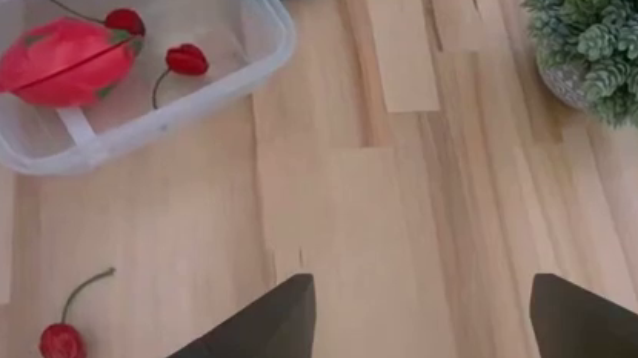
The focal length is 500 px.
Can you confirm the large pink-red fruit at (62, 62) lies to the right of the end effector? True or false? false
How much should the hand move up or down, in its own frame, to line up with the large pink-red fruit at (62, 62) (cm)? up 3.5 cm
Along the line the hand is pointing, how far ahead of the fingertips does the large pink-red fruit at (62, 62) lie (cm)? 17.5 cm
